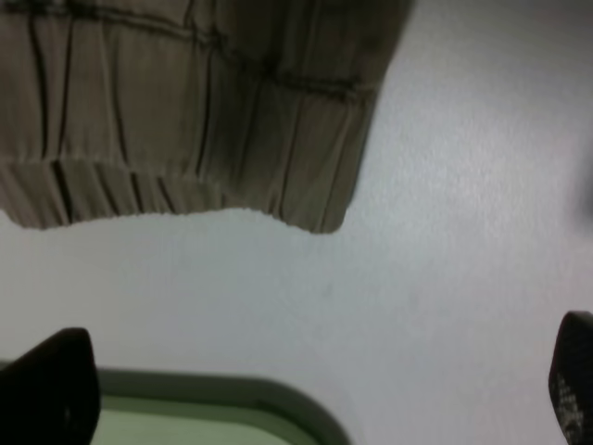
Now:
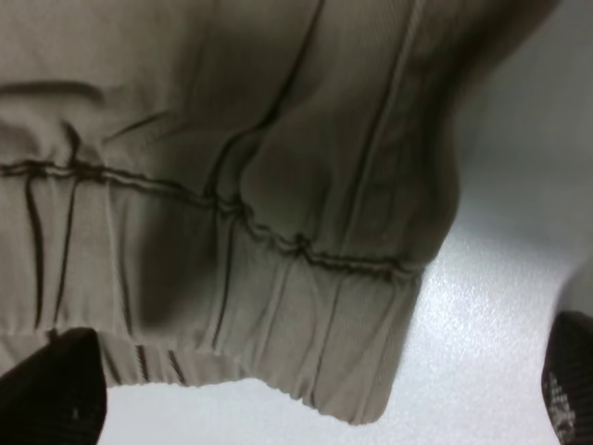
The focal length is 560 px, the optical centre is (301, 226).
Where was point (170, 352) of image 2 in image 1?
[160, 181]
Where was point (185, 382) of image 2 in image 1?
[175, 211]
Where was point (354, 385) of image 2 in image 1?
[314, 197]
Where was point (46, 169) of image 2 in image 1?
[46, 7]
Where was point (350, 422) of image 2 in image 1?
[312, 231]
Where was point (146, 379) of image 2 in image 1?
[141, 210]
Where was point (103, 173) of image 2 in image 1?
[96, 12]
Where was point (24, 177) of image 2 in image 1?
[27, 14]
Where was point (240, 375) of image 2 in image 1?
[221, 204]
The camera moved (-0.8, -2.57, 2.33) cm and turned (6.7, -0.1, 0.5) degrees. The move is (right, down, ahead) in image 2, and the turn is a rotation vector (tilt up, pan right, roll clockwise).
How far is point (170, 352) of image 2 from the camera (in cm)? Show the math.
Match in image 1: (160, 181)
Lens distortion: small
Without the rotation = (160, 181) rotated by (-6.7, 0.1, -0.5) degrees = (161, 248)
Shift in y = 248 − 352 = -104 px
Pixels from centre = 248 − 226 = 22 px
Depth = (focal length × move down − pixels from centre × move ahead) / shift = (560 × (-2.57) − 22 × 2.33) / (-104) = (-1439.2 − 51.26) / (-104) = -1490.46 / (-104) = 14.3 cm
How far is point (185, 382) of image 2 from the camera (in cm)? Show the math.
Match in image 1: (175, 211)
Lens distortion: small
Without the rotation = (175, 211) rotated by (-6.7, 0.1, -0.5) degrees = (176, 278)
Shift in y = 278 − 382 = -104 px
Pixels from centre = 278 − 226 = 52 px
Depth = (focal length × move down − pixels from centre × move ahead) / shift = (560 × (-2.57) − 52 × 2.33) / (-104) = (-1439.2 − 121.16) / (-104) = -1560.36 / (-104) = 15.0 cm
